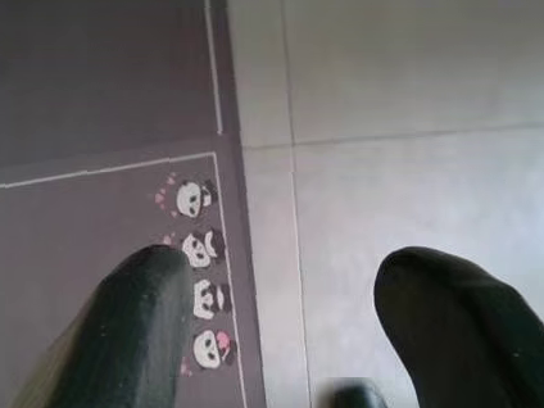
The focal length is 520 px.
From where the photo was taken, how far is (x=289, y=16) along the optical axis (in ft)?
2.333

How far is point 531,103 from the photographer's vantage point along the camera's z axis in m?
0.681

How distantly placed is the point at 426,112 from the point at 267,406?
1.420 feet

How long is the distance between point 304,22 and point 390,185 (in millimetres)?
247

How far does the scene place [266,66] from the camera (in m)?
0.705

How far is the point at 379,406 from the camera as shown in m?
0.638

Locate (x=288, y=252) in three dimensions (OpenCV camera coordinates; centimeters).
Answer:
(2.0, 6.2, 67.7)

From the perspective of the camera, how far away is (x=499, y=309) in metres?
0.069

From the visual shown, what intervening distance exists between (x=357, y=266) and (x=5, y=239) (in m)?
0.484

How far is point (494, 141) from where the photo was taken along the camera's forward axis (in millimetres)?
678

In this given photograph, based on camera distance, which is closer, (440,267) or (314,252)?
(440,267)

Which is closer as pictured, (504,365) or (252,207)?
(504,365)

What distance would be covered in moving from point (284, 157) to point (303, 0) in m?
0.214

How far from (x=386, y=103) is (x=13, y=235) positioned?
21.24 inches

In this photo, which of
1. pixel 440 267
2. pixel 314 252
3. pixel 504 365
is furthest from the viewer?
pixel 314 252

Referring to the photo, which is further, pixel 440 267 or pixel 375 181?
pixel 375 181

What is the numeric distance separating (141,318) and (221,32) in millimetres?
695

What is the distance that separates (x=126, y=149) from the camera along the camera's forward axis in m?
0.703

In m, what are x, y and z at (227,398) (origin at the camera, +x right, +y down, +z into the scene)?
(-0.058, 0.251, 0.657)

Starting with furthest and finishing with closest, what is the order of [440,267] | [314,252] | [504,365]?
1. [314,252]
2. [440,267]
3. [504,365]

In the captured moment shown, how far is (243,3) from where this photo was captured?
71.8 cm

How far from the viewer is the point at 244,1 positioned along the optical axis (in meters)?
0.718

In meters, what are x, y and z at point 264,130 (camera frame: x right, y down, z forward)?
(-0.011, -0.098, 0.696)
